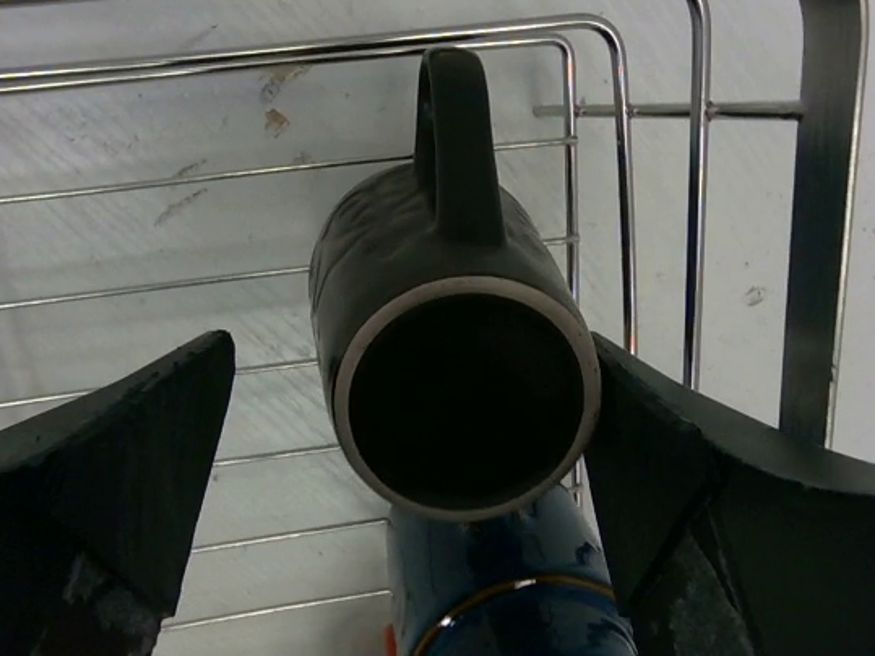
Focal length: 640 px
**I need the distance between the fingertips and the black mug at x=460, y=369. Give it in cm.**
Approximately 3.5 centimeters.

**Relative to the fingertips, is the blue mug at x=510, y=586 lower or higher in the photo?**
Lower.

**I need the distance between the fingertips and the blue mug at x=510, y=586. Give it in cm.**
Approximately 5.7 centimeters.

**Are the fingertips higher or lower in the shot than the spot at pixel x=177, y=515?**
Higher.

